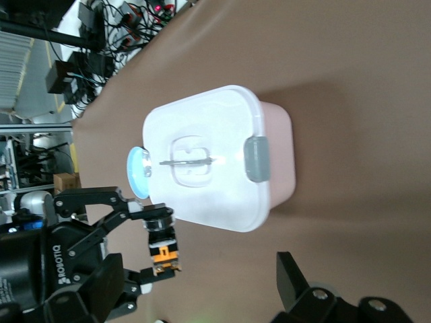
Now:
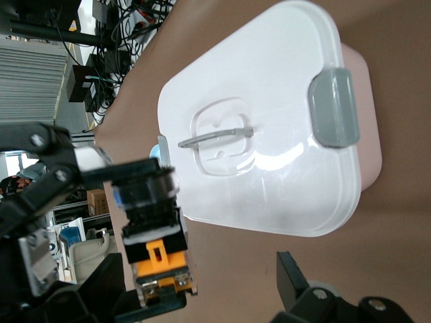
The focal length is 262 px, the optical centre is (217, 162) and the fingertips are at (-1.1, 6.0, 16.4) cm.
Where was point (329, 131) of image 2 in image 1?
[252, 172]
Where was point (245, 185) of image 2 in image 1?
[204, 195]
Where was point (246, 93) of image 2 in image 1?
[208, 136]
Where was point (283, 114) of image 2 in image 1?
[230, 156]
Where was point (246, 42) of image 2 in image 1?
[209, 104]
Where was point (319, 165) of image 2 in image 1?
[248, 190]
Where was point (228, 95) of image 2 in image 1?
[197, 134]
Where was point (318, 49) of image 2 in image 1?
[250, 122]
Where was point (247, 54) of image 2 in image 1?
[210, 111]
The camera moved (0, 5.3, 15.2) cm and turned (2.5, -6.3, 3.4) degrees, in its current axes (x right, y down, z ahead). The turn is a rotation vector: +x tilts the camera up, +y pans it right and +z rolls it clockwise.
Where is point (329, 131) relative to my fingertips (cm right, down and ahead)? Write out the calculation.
In image 1: (252, 172)
Lens distortion: small
Corrected for the turn = (252, 172) rotated by (-2.5, 6.3, -3.4) degrees = (283, 181)
Disparity in y = 181 - 131 = 50 px
Pixels from centre = 181 - 162 = 19 px
Depth = (focal length · move down - pixels from centre · move ahead) / disparity = (262 · 5.3 - 19 · 15.2) / 50 = (1388.6 - 288.8) / 50 = 1099.8 / 50 = 22.0 cm
Right of the camera = (x - centre x) · depth / focal length = (329 - 217) · 22.0 / 262 = 9.4 cm
Down from the camera = (y - centre y) · depth / focal length = (131 - 162) · 22.0 / 262 = -2.6 cm
Offset = (right, down, depth) - fingertips = (9.4, -2.6, 22.0) - (-1.1, 6.0, 16.4) = (10.5, -8.6, 5.6) cm
Between the fingers? no
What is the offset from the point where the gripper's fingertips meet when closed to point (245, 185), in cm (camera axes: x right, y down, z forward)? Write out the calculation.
In image 1: (204, 195)
Lens distortion: small
Corrected for the turn = (204, 195) rotated by (-2.5, 6.3, -3.4) degrees = (235, 207)
Disparity in y = 207 - 185 = 22 px
Pixels from centre = 207 - 162 = 45 px
Depth = (focal length · move down - pixels from centre · move ahead) / disparity = (262 · 5.3 - 45 · 15.2) / 22 = (1388.6 - 684) / 22 = 704.6 / 22 = 32.0 cm
Right of the camera = (x - centre x) · depth / focal length = (245 - 217) · 32.0 / 262 = 3.4 cm
Down from the camera = (y - centre y) · depth / focal length = (185 - 162) · 32.0 / 262 = 2.8 cm
Offset = (right, down, depth) - fingertips = (3.4, 2.8, 32.0) - (-1.1, 6.0, 16.4) = (4.5, -3.2, 15.6) cm
Between the fingers? no
